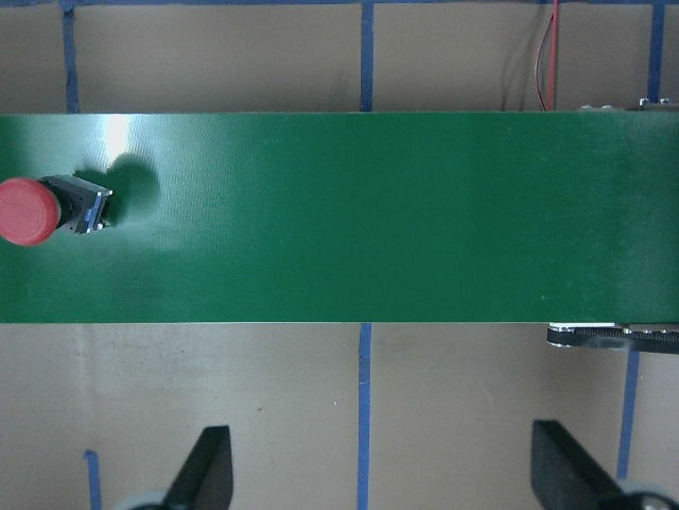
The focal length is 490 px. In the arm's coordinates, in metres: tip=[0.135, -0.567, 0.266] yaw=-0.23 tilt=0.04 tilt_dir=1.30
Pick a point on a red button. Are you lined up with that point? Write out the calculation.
Red button: pixel (29, 207)
Going straight down, the gripper lands at: (358, 317)
Offset right in the picture ≈ -0.199 m
Offset up in the picture ≈ 0.082 m
Picture right, in the arm's axes = (cos(yaw), sin(yaw)) = (cos(-0.23), sin(-0.23)) = (0.974, -0.228)
Picture up, in the arm's axes = (-sin(yaw), cos(yaw)) = (0.228, 0.974)
Move = offset right × picture right + offset up × picture up = -0.199 × (0.974, -0.228) + 0.082 × (0.228, 0.974) = (-0.175, 0.125) m
New position = tip + move = (0.135, -0.567) + (-0.175, 0.125) = (-0.040, -0.442) m
Length of the move = √((-0.175)² + 0.125²) = 0.215 m
Lined up (within 0.02 m)? 0.215 ≥ 0.02, so no
